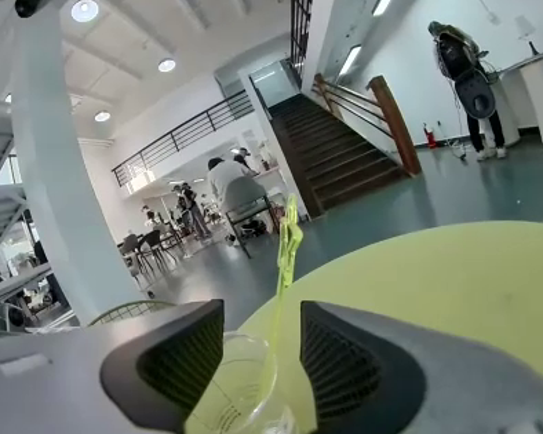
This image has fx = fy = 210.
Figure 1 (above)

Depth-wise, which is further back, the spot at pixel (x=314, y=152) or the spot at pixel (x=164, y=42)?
the spot at pixel (x=164, y=42)
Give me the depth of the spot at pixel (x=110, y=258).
0.77 m
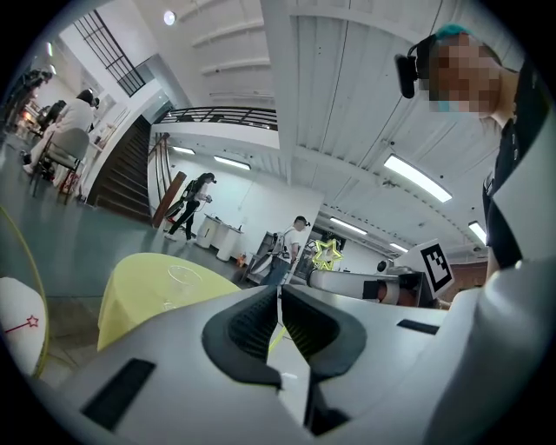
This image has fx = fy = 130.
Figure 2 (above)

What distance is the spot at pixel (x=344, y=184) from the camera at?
2.56 m
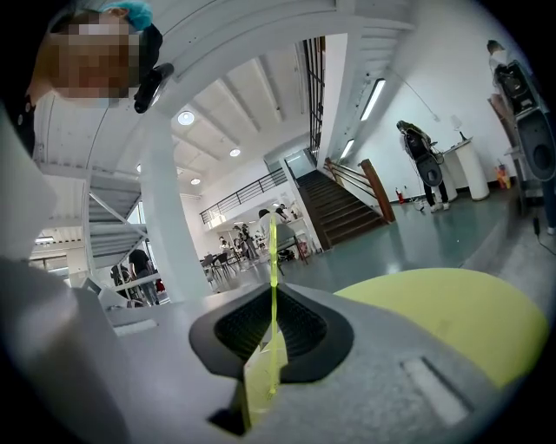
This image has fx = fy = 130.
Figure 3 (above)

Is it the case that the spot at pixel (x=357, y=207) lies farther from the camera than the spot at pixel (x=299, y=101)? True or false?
false
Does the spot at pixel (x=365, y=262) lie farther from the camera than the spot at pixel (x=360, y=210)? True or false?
false
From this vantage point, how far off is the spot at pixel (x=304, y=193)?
2.31 m
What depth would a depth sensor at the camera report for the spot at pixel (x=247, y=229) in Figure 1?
2.87 m
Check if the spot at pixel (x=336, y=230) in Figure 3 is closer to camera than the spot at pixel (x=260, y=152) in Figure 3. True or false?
true
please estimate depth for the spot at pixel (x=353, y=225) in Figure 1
1.73 m
